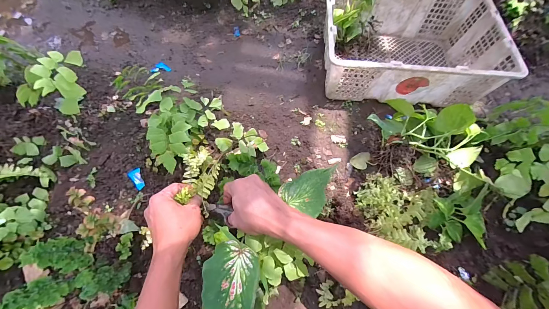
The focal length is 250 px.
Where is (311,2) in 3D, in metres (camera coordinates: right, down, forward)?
(0.125, -0.511, 0.854)

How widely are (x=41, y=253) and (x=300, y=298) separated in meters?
0.439

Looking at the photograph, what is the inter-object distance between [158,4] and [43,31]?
37.1 cm

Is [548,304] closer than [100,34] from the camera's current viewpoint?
Yes

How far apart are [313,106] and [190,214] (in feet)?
1.490

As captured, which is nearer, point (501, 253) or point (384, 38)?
point (501, 253)

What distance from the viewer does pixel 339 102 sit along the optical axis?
72.5 cm

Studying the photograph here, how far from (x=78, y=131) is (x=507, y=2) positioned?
126.1 cm

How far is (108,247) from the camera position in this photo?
0.493 m

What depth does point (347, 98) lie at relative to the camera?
28.57 inches

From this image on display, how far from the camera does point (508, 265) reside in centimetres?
47.4

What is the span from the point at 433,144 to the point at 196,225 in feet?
1.881

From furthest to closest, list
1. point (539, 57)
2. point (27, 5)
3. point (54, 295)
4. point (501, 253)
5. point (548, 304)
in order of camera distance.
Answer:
1. point (27, 5)
2. point (539, 57)
3. point (501, 253)
4. point (548, 304)
5. point (54, 295)

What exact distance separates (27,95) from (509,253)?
1042 mm

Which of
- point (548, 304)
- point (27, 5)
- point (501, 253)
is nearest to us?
point (548, 304)

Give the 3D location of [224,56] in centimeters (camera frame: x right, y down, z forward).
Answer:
(-16.1, -31.8, 82.2)

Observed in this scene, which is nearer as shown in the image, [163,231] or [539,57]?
[163,231]

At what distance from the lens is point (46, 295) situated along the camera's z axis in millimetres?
358

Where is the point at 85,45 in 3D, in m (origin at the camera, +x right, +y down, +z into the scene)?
(-0.601, -0.348, 0.809)

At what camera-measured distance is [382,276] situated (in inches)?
11.14

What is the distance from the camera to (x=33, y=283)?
1.219 ft

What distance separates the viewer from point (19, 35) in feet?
2.689

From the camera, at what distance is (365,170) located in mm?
632
